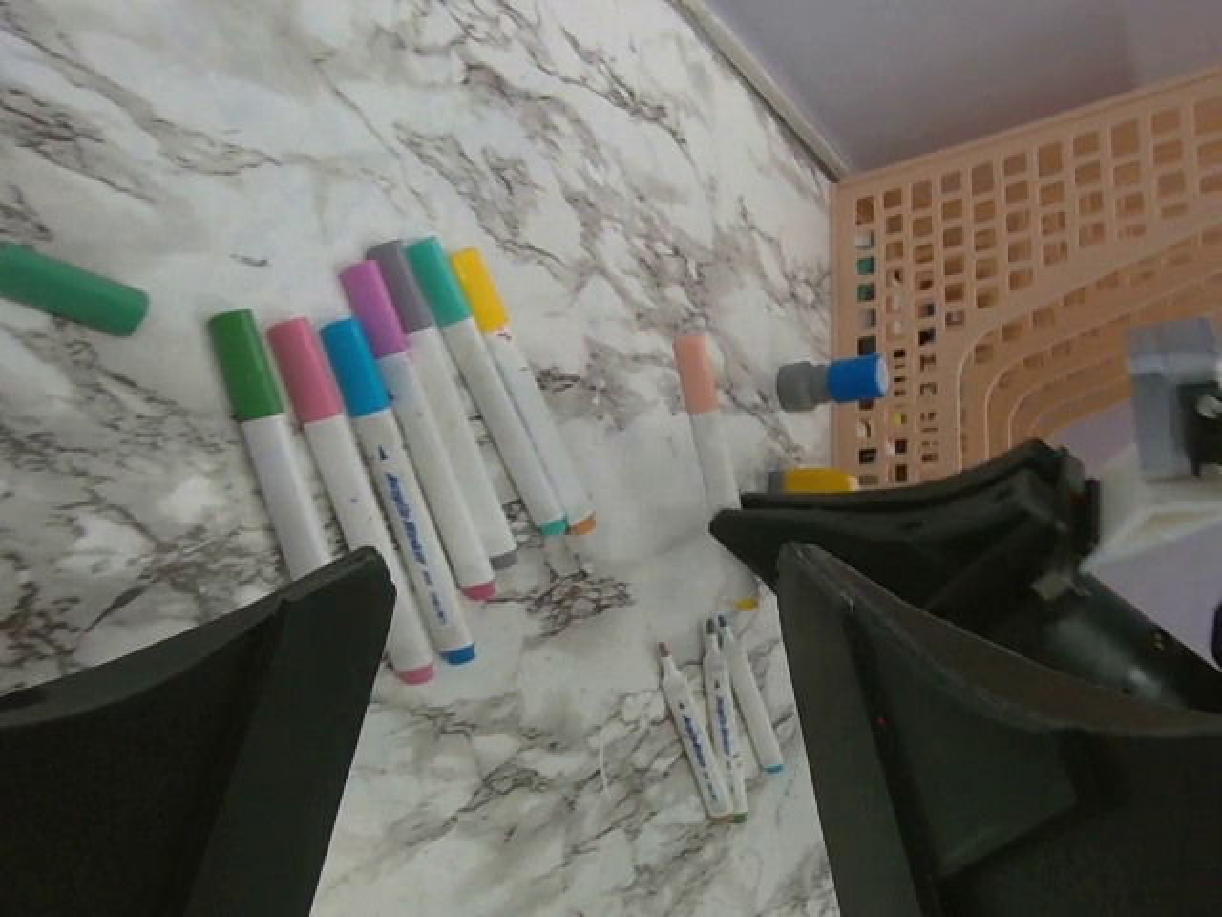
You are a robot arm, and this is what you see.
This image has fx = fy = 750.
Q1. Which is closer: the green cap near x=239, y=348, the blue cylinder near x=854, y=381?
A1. green cap

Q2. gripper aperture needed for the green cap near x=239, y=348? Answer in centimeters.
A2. 1.3

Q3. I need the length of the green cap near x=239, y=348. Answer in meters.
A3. 0.030

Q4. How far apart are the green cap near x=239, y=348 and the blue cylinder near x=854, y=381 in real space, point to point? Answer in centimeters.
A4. 35.4

